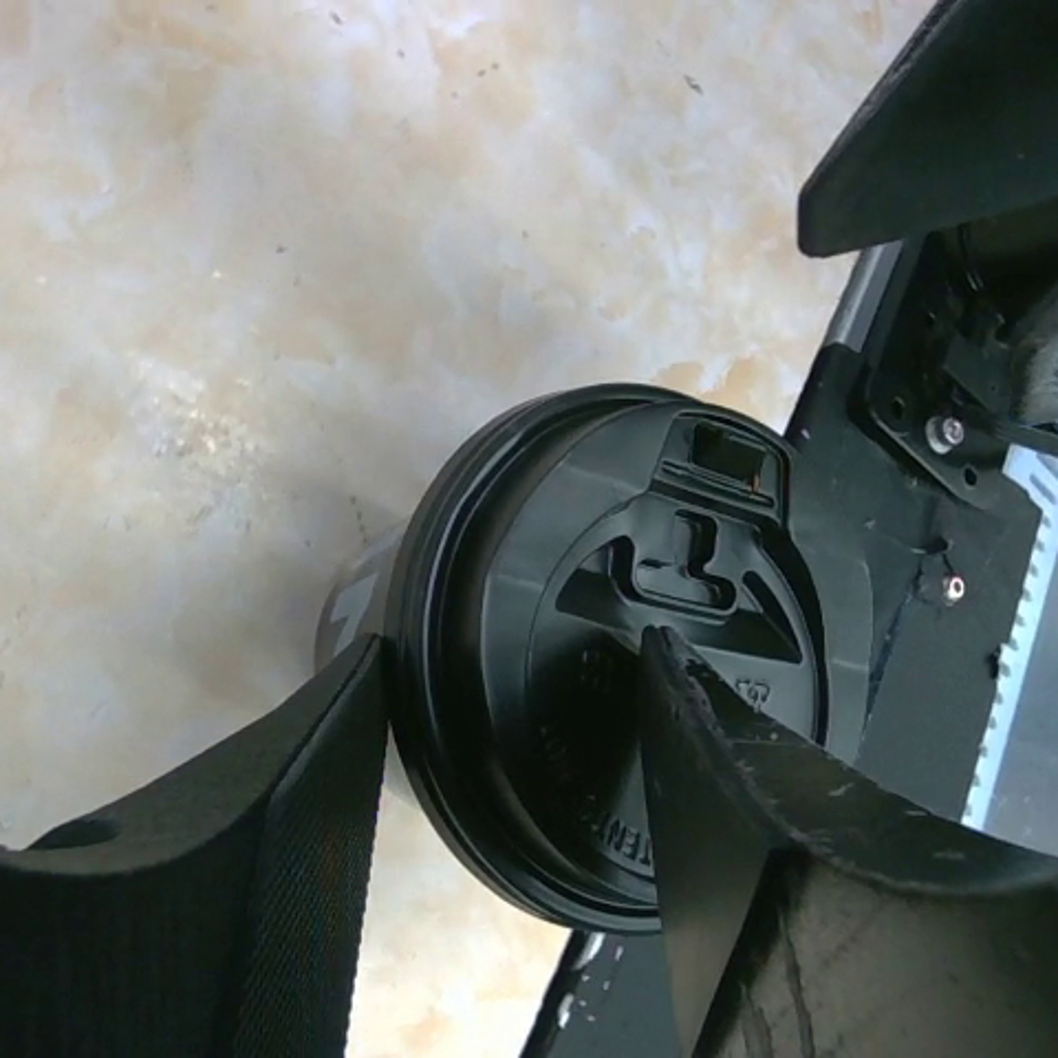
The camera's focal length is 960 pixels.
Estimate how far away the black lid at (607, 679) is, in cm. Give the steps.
True size ~ 8.2 cm
Endpoints: (576, 392), (634, 929)
Size in the image = sqrt((634 - 576)**2 + (929 - 392)**2) = 540 px
Distance from the camera = focal length * true size / size in the image = 960 * 8.2 / 540 = 14.6 cm
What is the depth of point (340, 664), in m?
0.128
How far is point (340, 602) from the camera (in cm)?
22.1
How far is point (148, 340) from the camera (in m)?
0.216
